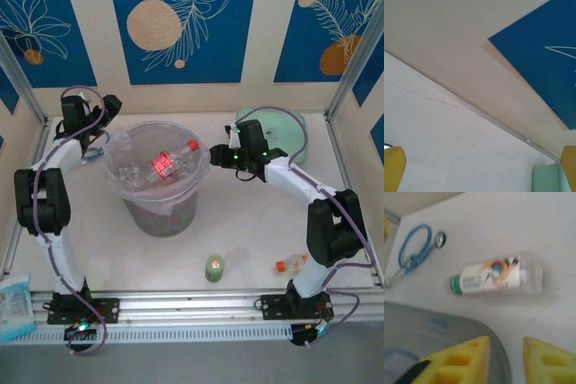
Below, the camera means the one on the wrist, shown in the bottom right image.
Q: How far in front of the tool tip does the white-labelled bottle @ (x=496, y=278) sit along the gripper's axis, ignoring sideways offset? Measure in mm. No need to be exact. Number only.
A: 140
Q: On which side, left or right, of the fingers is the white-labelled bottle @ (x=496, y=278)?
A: left
